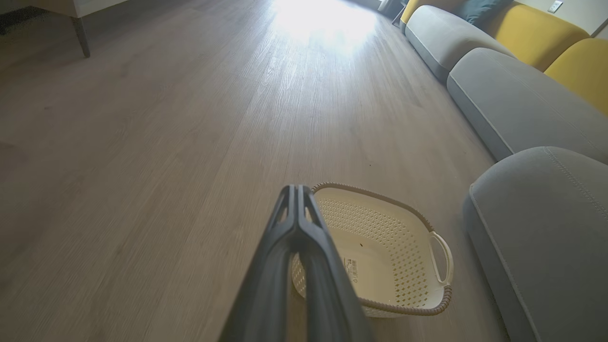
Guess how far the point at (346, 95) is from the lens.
approx. 43.9 inches

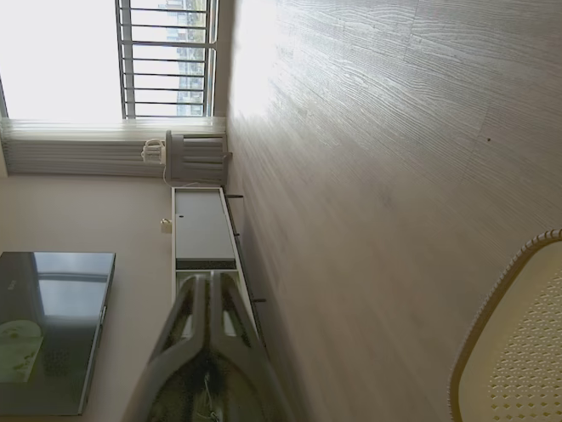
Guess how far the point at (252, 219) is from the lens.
approx. 99.9 inches

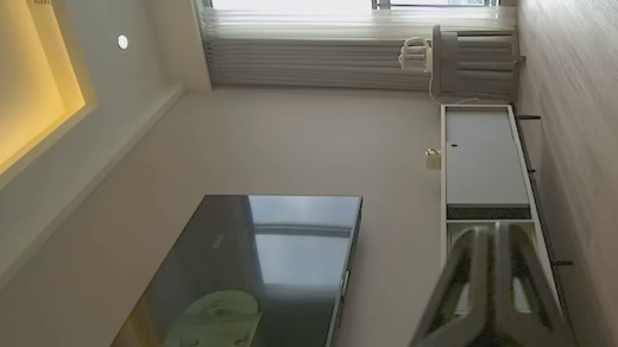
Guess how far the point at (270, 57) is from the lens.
approx. 150.0 inches

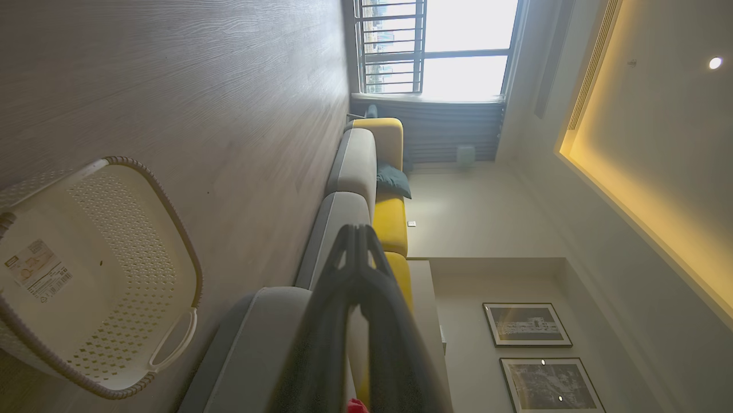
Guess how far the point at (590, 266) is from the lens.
approx. 92.6 inches

